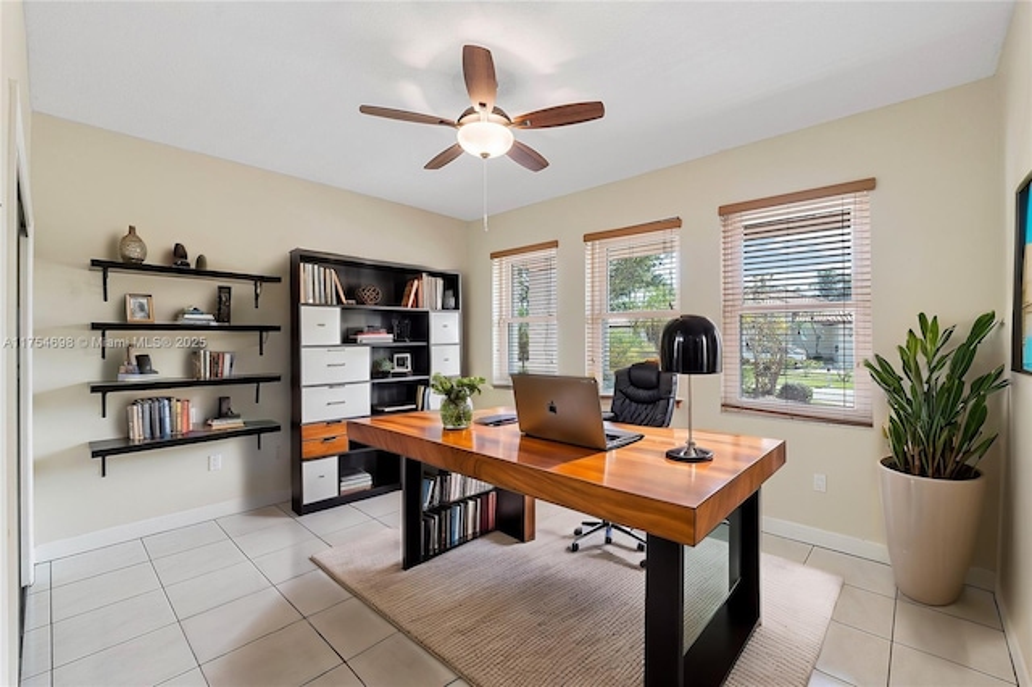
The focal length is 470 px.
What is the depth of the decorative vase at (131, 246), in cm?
293.4
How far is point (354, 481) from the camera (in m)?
3.81
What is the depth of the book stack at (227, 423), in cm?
328.1
